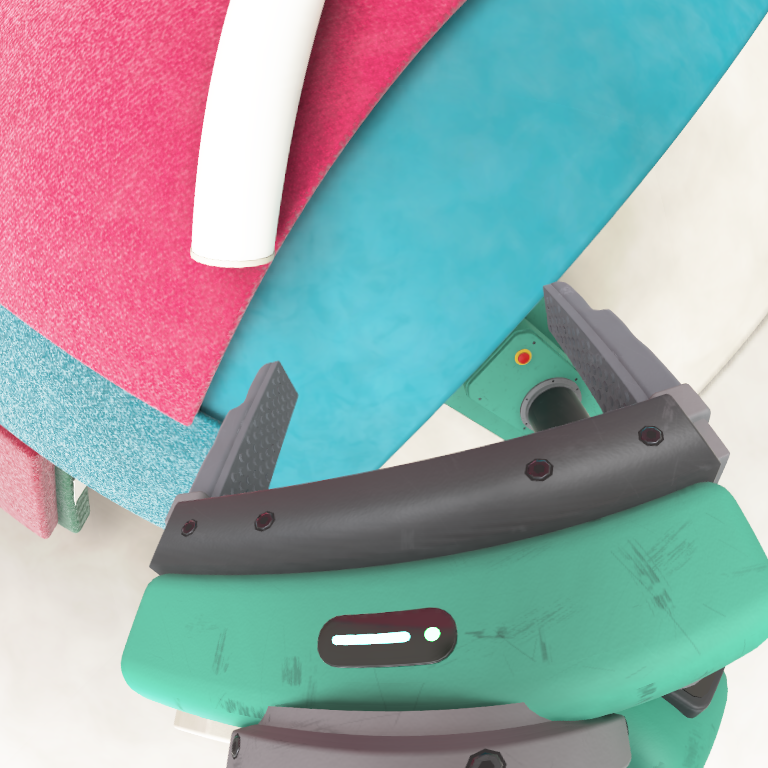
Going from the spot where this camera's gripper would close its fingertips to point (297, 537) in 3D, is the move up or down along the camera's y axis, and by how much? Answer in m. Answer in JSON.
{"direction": "down", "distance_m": 0.043}

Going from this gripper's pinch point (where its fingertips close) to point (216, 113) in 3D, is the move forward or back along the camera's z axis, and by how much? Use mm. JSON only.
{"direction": "forward", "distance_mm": 45}

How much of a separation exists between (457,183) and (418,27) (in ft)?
0.487

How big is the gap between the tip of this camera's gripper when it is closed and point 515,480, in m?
0.100

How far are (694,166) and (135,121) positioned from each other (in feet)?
4.800

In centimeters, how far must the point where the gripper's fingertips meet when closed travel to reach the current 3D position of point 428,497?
9.8

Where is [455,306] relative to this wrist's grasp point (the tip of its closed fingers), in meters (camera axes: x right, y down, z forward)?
(0.061, -0.062, 0.223)

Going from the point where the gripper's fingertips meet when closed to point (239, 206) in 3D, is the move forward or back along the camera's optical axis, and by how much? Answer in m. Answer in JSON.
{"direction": "forward", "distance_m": 0.084}

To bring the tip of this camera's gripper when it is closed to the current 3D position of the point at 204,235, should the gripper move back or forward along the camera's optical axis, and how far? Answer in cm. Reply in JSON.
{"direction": "forward", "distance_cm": 9.4}

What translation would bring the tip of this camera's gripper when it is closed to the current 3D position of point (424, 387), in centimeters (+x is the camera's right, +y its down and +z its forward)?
(3.5, 2.0, 27.7)

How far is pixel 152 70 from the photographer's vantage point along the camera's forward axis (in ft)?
0.698

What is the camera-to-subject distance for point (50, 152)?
237 mm

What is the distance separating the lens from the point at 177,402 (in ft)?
1.359

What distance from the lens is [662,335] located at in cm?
116.8

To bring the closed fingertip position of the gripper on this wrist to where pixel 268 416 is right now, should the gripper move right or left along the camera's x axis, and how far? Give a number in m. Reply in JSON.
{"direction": "left", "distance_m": 0.054}

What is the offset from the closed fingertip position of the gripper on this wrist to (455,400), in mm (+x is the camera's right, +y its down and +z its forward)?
(211, 68, 1016)

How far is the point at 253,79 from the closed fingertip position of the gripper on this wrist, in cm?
21.0

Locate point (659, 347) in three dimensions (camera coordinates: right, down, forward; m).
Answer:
(1.063, -0.141, 1.197)

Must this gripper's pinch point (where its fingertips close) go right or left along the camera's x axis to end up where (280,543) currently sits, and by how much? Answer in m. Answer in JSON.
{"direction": "left", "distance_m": 0.030}

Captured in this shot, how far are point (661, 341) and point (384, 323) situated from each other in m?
1.332
